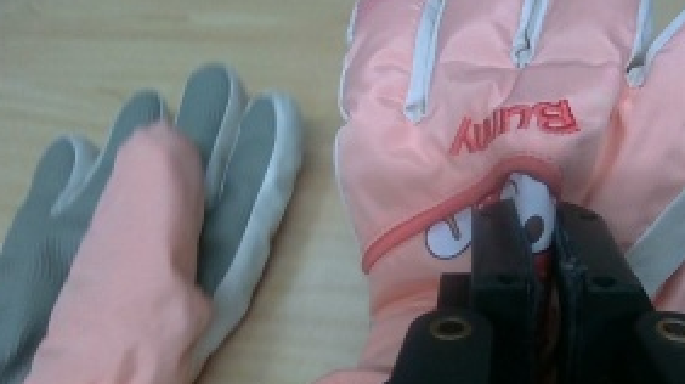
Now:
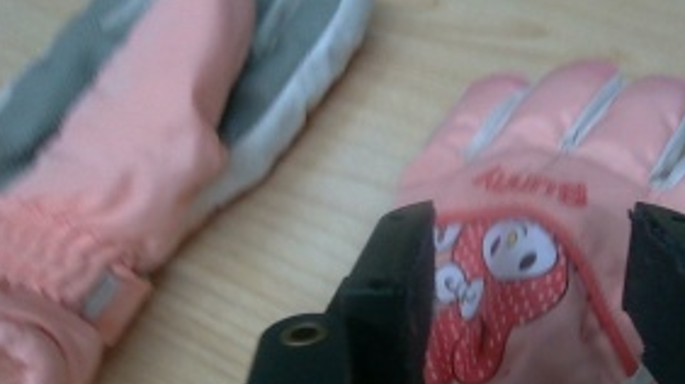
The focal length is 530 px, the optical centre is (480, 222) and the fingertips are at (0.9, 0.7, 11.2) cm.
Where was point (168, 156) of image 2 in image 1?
[163, 323]
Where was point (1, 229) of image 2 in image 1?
out of view
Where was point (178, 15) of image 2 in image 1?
[136, 192]
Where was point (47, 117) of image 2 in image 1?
[31, 319]
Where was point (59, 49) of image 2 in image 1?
[15, 246]
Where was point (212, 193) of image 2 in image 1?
[205, 343]
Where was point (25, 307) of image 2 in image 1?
out of view
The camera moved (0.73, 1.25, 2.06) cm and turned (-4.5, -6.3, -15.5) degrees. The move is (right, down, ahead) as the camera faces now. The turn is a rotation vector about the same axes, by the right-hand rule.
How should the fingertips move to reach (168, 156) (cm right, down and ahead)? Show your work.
In image 1: (163, 323)
Lens distortion: small
With the camera's turn undone = (163, 323) rotated by (4.5, 6.3, 15.5) degrees = (230, 201)
Disparity in x = 230 - 168 = 62 px
Pixels from centre = 230 - 480 = -250 px
Depth = (focal length * move right - pixels from centre * move ahead) / disparity = (530 * 0.73 - (-250) * 2.06) / 62 = (386.9 - (-515)) / 62 = 901.9 / 62 = 14.5 cm
Right of the camera = (x - centre x) * depth / focal length = (168 - 480) * 14.5 / 530 = -8.5 cm
Down from the camera = (y - centre y) * depth / focal length = (156 - 222) * 14.5 / 530 = -1.8 cm
From the fingertips = (right, down, depth) - fingertips = (-8.5, -1.8, 14.5) - (0.9, 0.7, 11.2) = (-9.4, -2.5, 3.3) cm
Would closing now pinch that exact spot? no
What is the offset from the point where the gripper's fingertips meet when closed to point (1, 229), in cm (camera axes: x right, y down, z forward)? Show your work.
In image 1: out of view, so can't triangulate
Depth ≈ 13.7 cm
Right of the camera = (x - centre x) * depth / focal length = (1 - 480) * 13.7 / 530 = -12.4 cm
Down from the camera = (y - centre y) * depth / focal length = (229 - 222) * 13.7 / 530 = 0.2 cm
From the fingertips = (right, down, depth) - fingertips = (-12.4, 0.2, 13.7) - (0.9, 0.7, 11.2) = (-13.3, -0.5, 2.5) cm
Would closing now pinch that exact spot? no
